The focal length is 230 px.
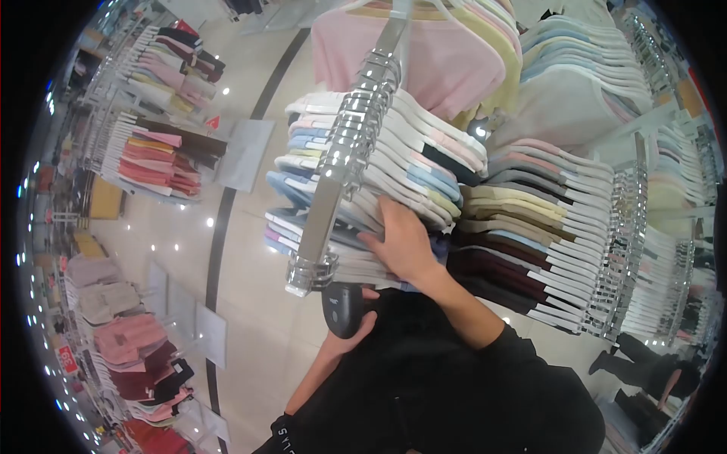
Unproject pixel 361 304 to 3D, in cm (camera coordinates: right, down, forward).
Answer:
(-1.8, 9.4, 32.1)

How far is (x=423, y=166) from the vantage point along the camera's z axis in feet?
1.304

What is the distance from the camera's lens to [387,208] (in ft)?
1.123

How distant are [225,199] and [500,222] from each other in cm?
196.7

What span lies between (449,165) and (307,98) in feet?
1.078

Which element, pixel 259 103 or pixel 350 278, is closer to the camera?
pixel 350 278

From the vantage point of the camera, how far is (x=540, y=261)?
36.2 centimetres

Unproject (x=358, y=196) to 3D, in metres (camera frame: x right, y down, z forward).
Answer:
(-0.023, -0.060, 0.335)

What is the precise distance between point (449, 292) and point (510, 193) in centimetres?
24.9

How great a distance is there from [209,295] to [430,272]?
2086 mm

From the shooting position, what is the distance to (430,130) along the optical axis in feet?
1.286

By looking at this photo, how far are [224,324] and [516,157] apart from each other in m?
2.163

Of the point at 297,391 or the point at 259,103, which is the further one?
the point at 259,103

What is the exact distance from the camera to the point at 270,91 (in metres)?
1.509

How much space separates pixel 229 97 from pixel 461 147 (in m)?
2.167

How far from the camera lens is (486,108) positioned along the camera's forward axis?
0.448 metres

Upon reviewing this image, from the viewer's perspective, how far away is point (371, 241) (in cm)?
38.2

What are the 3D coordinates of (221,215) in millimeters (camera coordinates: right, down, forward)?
(-1312, -190, 1688)

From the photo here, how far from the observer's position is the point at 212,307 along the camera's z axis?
1.642 metres

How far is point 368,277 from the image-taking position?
0.385m
